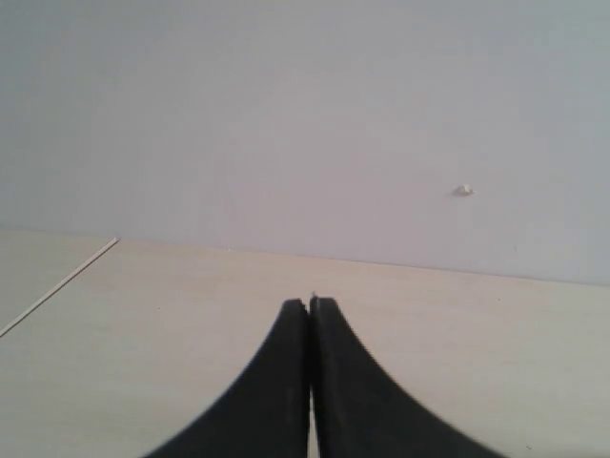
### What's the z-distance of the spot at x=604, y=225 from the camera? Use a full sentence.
Looking through the camera, the spot at x=604, y=225 is about 643 millimetres away.

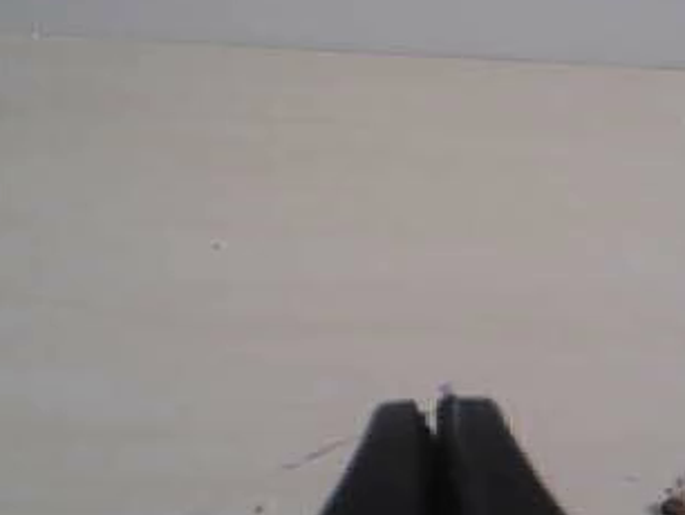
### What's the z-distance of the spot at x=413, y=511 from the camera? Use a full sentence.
Looking through the camera, the spot at x=413, y=511 is about 92 millimetres away.

